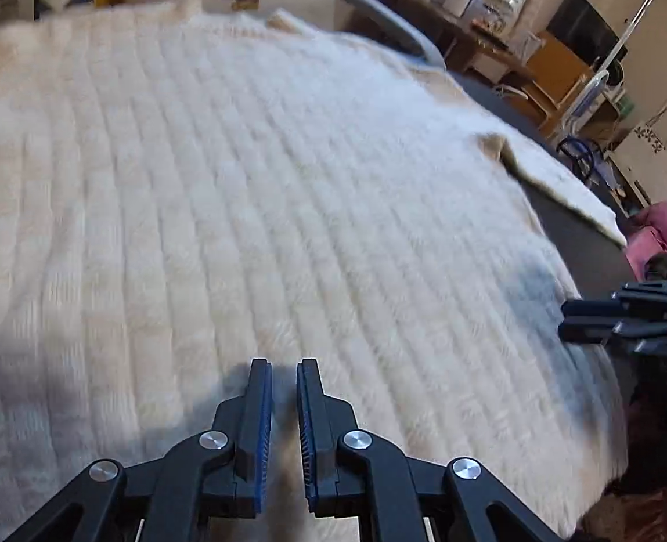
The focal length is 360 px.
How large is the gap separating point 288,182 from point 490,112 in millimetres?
447

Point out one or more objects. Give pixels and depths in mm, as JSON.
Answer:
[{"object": "sweater", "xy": [193, 216], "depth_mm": 154}]

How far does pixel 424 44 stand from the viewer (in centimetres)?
62.7

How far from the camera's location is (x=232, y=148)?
188mm

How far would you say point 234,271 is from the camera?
0.150m

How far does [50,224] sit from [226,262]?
83mm

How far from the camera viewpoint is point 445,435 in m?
0.146

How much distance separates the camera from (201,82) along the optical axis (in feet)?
0.703

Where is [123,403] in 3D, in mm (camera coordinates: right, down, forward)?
(-70, 46, 100)

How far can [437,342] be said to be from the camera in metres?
0.174

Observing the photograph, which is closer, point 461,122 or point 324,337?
point 324,337

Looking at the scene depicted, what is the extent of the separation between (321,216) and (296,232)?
0.019 meters

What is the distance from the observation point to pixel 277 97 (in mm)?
236

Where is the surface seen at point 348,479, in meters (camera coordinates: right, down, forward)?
(0.005, 0.046, 0.070)

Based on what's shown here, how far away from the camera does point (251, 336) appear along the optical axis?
0.137 meters

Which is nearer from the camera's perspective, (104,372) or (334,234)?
(104,372)

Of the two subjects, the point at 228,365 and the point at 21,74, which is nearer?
the point at 228,365
